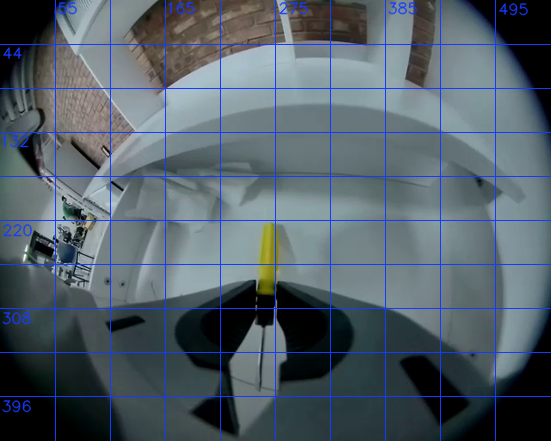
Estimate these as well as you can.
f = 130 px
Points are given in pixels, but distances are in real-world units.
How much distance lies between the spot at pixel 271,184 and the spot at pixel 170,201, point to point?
17.6 cm
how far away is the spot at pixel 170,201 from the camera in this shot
19.2 cm
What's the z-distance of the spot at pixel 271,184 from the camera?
19.4 cm
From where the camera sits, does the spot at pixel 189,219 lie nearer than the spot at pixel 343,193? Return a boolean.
false
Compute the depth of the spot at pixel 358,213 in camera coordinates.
15.4 cm
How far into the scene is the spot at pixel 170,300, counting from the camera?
5.8 cm
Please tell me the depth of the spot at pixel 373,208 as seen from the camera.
15.0 cm
